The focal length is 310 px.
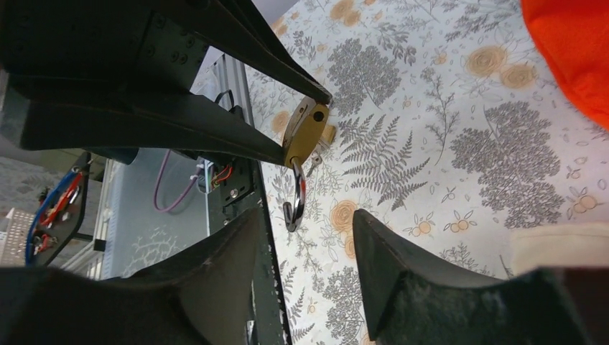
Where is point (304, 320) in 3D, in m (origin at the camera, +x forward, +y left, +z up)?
(0.367, 0.004, -0.172)

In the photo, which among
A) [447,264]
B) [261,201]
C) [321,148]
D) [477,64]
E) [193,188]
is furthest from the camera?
[193,188]

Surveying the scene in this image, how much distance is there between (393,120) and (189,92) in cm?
27.2

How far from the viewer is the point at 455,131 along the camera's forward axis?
33.7 centimetres

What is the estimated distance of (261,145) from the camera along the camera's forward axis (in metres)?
0.17

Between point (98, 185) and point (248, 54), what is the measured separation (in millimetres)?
1274

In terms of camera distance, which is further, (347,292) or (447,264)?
(347,292)

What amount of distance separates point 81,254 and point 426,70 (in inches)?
34.54

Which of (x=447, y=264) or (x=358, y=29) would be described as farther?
(x=358, y=29)

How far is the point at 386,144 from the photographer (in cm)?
38.4

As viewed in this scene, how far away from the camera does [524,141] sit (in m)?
0.29

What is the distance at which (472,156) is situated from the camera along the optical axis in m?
0.32

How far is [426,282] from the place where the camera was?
6.1 cm

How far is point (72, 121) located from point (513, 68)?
14.93 inches

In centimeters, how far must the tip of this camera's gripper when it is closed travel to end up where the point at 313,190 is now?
27.8

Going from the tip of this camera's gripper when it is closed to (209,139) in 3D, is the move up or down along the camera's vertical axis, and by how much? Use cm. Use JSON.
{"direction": "up", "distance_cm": 3.6}

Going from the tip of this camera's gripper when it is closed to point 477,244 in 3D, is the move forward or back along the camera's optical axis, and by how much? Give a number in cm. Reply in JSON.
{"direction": "forward", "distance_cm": 13.8}

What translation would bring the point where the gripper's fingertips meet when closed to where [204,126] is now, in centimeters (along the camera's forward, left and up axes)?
(0.0, 4.9, 4.2)

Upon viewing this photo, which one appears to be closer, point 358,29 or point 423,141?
point 423,141

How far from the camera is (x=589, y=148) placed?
10.33 inches

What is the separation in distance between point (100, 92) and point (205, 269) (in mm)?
100

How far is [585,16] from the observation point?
0.24 meters

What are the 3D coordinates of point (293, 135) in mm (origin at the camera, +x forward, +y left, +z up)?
(158, 7, 21)

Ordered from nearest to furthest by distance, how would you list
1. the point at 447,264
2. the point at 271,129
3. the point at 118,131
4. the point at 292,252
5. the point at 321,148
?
the point at 447,264 < the point at 118,131 < the point at 292,252 < the point at 321,148 < the point at 271,129

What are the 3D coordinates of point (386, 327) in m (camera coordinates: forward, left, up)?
(0.084, -0.021, -0.041)

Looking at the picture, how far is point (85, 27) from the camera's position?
0.372 ft
